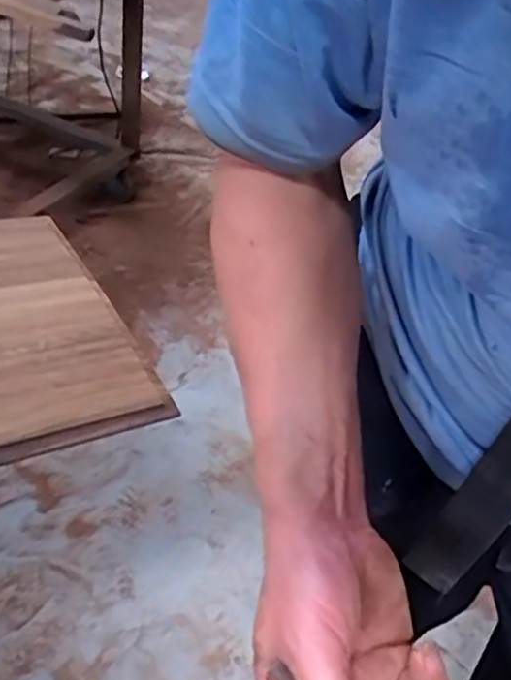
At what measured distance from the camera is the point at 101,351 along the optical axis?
53.9cm

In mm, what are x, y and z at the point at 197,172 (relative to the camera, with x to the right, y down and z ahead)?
(-195, -558, 2231)

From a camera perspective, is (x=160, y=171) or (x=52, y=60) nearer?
(x=160, y=171)

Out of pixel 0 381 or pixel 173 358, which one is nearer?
pixel 0 381

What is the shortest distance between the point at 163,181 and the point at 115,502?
1.228 meters

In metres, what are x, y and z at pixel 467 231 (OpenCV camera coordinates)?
(0.087, -0.045, 0.281)

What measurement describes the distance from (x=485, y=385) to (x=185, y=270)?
4.945ft

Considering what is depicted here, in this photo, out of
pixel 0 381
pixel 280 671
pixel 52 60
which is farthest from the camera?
pixel 52 60

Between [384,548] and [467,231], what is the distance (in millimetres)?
175

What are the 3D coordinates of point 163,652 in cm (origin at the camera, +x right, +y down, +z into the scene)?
(-15.0, 50.6, 109.5)

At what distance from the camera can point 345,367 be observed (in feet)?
1.271

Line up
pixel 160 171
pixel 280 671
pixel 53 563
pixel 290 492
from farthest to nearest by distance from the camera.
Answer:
pixel 160 171 → pixel 53 563 → pixel 290 492 → pixel 280 671

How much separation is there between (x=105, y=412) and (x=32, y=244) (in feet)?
0.716

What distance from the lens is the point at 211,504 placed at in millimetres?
1316

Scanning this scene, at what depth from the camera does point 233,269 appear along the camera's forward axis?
387 millimetres

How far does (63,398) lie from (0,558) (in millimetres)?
820

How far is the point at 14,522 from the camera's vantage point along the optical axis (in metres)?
1.215

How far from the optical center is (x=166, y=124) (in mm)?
2417

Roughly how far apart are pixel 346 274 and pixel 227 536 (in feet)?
3.154

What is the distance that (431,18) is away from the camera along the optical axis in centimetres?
23.9

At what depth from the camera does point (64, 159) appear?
7.081 ft

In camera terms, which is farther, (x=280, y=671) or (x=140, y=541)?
(x=140, y=541)

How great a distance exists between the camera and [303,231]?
15.31 inches
